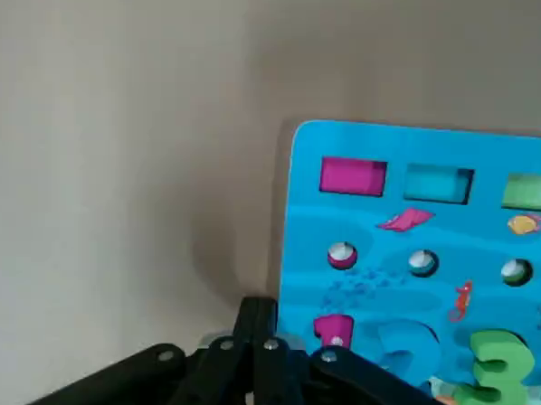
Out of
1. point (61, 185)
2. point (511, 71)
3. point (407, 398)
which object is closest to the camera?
point (407, 398)

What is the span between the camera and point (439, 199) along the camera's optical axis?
134 mm

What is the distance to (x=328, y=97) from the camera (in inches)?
5.17

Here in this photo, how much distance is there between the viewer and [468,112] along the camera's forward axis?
0.128m

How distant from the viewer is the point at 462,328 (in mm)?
144

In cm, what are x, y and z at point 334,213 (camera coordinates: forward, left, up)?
(13.6, -2.5, -0.4)

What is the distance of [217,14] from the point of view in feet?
0.420

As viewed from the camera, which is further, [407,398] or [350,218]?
[350,218]

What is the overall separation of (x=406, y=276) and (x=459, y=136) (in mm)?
58

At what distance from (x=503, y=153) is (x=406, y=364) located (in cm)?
9.3

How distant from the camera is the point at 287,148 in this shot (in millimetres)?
137

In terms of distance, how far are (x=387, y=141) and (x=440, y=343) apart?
0.291 feet

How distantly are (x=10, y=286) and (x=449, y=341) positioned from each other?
197mm

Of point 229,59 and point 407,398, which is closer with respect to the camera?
point 407,398

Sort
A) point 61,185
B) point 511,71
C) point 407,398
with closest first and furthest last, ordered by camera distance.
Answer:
point 407,398, point 511,71, point 61,185

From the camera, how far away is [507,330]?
5.63 inches

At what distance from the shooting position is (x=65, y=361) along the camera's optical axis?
0.169m

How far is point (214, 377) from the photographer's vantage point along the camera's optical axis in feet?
0.286

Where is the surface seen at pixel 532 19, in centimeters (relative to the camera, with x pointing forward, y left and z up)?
(11.9, -9.1, 6.4)

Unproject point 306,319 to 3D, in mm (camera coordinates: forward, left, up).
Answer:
(146, -15, -49)

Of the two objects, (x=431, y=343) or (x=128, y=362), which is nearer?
(x=128, y=362)

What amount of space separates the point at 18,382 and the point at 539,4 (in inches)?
10.76

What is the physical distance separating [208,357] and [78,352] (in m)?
0.101
